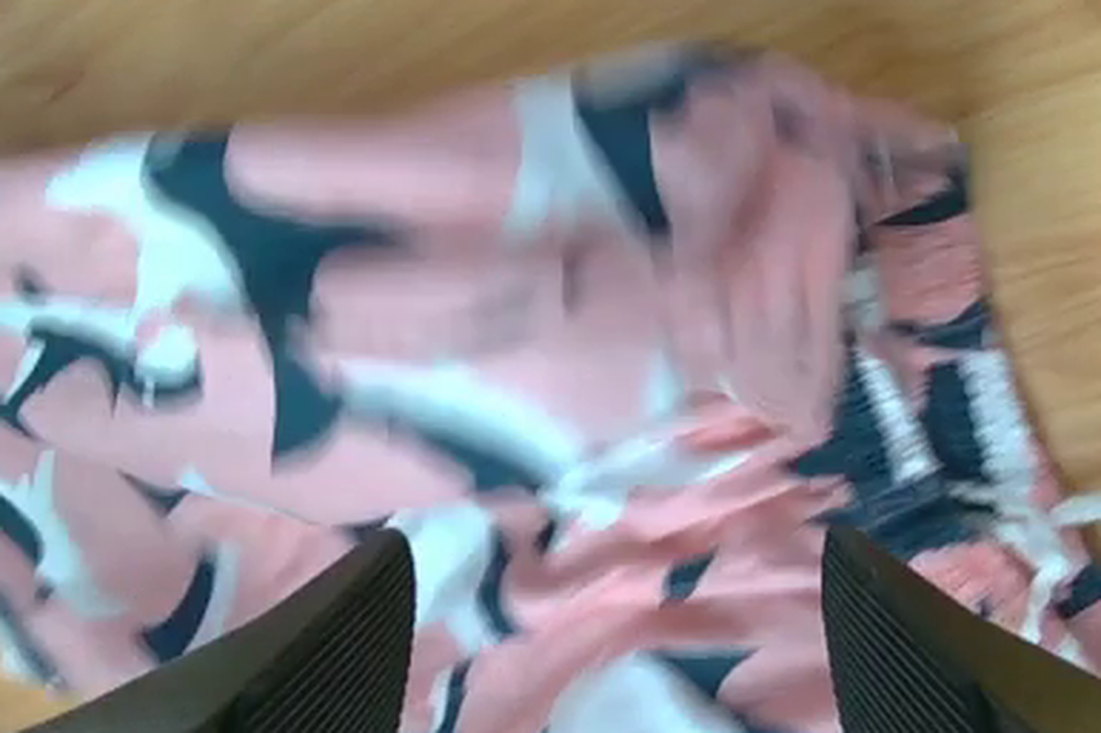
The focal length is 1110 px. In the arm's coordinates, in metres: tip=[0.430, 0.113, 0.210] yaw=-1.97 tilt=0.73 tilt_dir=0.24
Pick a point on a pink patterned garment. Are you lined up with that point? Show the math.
Pink patterned garment: at (623, 323)
Going straight down, the gripper lands at: (932, 315)
Gap right in the picture ≈ -0.048 m
Gap up in the picture ≈ 0.010 m
Picture right, in the arm's axes = (cos(yaw), sin(yaw)) = (cos(-1.97), sin(-1.97)) = (-0.389, -0.921)
Picture up, in the arm's axes = (-sin(yaw), cos(yaw)) = (0.921, -0.389)
Move = gap right * picture right + gap up * picture up = -0.048 * (-0.389, -0.921) + 0.010 * (0.921, -0.389) = (0.028, 0.040) m
New position = tip + move = (0.430, 0.113) + (0.028, 0.040) = (0.458, 0.153) m
Length of the move = sqrt(0.028^2 + 0.040^2) = 0.049 m
Lined up (within 0.02 m)? 0.049 >= 0.02, so no
